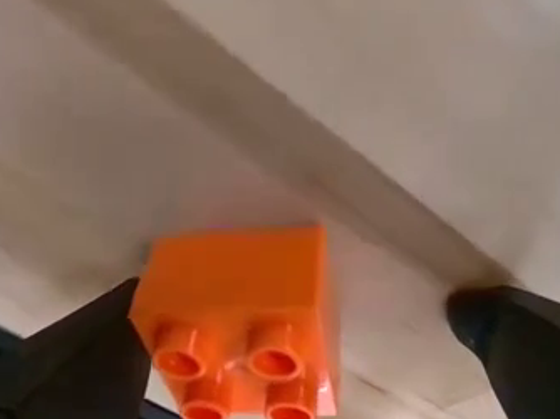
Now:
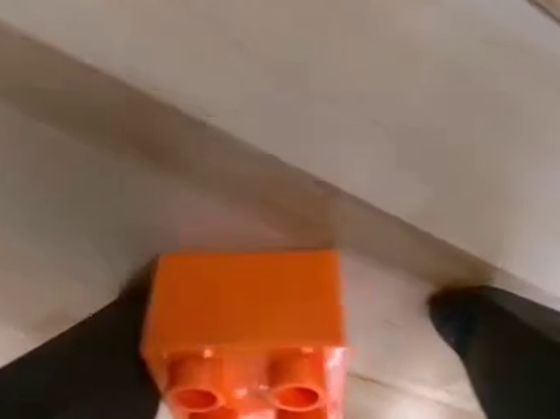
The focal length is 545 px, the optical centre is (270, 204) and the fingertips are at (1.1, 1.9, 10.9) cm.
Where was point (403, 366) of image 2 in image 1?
[412, 378]
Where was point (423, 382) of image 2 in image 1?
[428, 400]
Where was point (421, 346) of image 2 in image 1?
[433, 356]
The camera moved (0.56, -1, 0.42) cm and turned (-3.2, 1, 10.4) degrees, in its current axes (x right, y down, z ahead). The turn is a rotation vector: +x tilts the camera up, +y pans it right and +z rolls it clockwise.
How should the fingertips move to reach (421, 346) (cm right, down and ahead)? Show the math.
In image 1: (433, 356)
Lens distortion: small
With the camera's turn undone = (433, 356) rotated by (3.2, -1, -10.4) degrees = (442, 293)
Parallax in y = 293 − 346 = -53 px
Pixels from centre = 293 − 204 = 89 px
Depth = (focal length × move down − pixels from centre × move ahead) ÷ parallax = (545 × (-1) − 89 × 0.42) ÷ (-53) = (-545 − 37.38) ÷ (-53) = -582.38 ÷ (-53) = 11.0 cm
Right of the camera = (x − centre x) × depth ÷ focal length = (421 − 270) × 11.0 ÷ 545 = 3.0 cm
Down from the camera = (y − centre y) × depth ÷ focal length = (346 − 204) × 11.0 ÷ 545 = 2.9 cm
From the fingertips = (right, down, depth) − fingertips = (3.0, 2.9, 11.0) − (1.1, 1.9, 10.9) = (1.9, 1.0, 0.1) cm
Between the fingers? maybe
